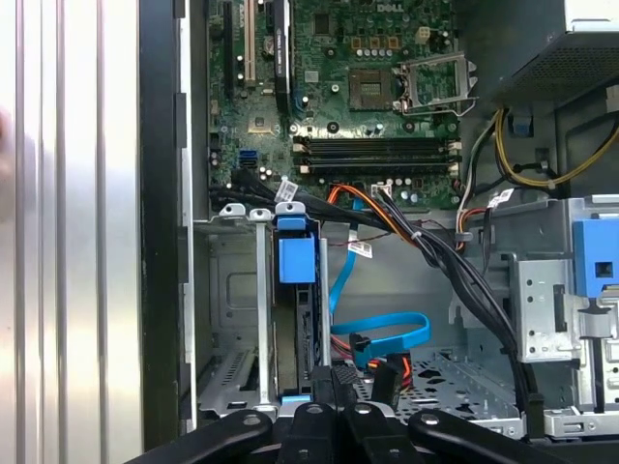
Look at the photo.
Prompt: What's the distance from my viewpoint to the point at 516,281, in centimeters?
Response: 23.0 centimeters

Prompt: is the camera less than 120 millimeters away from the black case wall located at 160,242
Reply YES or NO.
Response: NO

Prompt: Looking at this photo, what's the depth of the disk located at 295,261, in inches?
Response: 8.9 inches

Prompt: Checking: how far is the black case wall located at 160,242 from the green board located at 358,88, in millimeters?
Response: 259 millimeters

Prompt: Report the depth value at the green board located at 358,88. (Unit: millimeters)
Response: 375 millimeters

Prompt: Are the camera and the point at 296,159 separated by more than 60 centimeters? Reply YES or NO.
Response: NO

